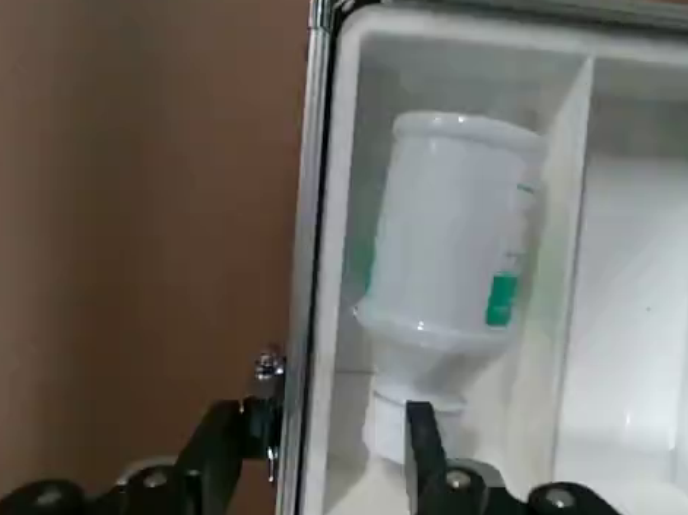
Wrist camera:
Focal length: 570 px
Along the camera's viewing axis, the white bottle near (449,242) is 15.1 centimetres out.
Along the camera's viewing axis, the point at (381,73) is 17.6 centimetres out.
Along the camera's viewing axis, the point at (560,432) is 20.2 centimetres out.
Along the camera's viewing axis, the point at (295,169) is 26.5 centimetres out.
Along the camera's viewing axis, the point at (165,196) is 26.4 centimetres out.
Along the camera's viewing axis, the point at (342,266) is 17.0 centimetres out.
